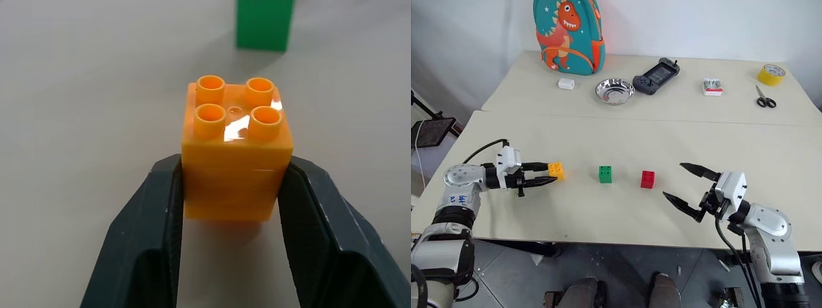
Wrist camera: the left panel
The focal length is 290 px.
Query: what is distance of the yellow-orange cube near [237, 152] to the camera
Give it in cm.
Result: Roughly 8.3 cm from the viewpoint.
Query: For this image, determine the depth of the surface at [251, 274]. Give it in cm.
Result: 8.7 cm or so.
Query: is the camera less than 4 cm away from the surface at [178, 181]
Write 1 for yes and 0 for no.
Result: 0
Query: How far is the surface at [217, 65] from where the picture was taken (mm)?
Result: About 177 mm.
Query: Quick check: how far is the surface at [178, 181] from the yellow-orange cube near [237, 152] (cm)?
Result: approx 1.9 cm
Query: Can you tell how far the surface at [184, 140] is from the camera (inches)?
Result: The surface at [184, 140] sits about 3.3 in away.
